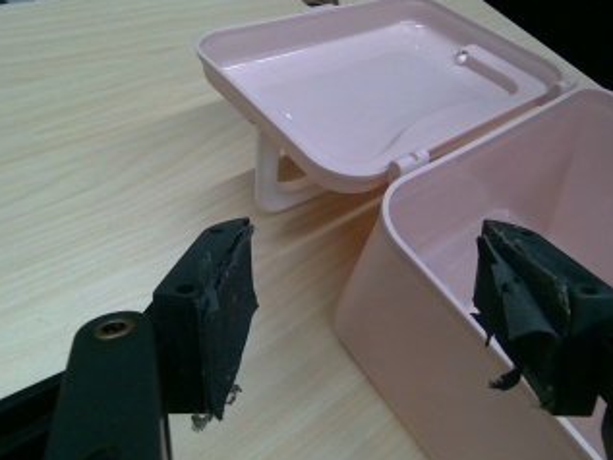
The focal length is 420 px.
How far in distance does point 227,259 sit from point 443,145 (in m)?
0.173

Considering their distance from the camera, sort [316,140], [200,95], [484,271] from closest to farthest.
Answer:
[484,271] → [316,140] → [200,95]

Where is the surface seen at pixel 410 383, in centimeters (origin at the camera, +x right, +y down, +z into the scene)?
(5.5, 8.0, 21.6)

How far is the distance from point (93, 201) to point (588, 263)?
38.1 cm

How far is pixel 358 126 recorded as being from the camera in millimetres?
256

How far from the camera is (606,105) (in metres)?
0.266

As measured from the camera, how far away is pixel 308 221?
0.326 metres

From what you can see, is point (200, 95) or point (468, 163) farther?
point (200, 95)

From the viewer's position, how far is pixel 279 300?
28.5cm

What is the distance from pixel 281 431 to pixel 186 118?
26.0cm

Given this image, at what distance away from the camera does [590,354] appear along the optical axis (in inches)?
2.74

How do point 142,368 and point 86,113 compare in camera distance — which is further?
point 86,113

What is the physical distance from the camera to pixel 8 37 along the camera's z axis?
0.386 metres

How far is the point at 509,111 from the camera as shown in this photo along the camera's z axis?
10.03 inches

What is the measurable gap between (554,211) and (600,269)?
0.057 m

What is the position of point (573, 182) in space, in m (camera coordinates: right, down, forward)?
(0.204, -0.036, 0.308)

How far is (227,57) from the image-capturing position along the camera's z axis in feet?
0.911

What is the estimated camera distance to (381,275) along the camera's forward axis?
19.3 cm

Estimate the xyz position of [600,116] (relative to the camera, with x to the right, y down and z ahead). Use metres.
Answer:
(0.200, -0.077, 0.272)

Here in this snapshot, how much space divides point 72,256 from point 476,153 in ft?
0.844

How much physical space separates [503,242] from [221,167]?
0.280 meters

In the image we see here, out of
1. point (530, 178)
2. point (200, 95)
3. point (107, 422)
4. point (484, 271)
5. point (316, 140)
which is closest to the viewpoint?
point (107, 422)
